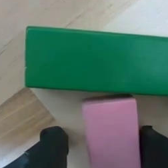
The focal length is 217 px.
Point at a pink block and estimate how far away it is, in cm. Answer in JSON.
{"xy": [112, 150], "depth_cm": 9.6}
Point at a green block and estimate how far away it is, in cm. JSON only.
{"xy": [115, 62], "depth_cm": 8.7}
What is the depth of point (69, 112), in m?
0.105
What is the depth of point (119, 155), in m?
0.096
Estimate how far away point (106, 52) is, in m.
0.086
